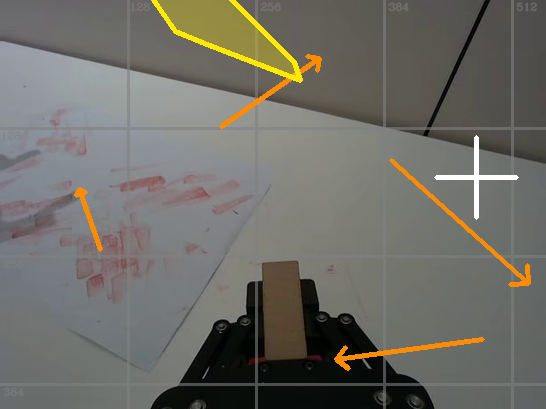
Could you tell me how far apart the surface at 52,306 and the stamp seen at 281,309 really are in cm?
approx. 20.2 cm
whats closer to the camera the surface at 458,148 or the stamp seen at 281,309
the stamp seen at 281,309
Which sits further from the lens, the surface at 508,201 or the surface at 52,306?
the surface at 508,201
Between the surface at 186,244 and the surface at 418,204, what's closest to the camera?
the surface at 186,244
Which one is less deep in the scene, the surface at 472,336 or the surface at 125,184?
the surface at 472,336
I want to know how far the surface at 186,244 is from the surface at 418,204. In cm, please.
approx. 22.9 cm
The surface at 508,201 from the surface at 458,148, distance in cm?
approx. 8.7 cm
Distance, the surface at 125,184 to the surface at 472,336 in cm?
approx. 32.9 cm
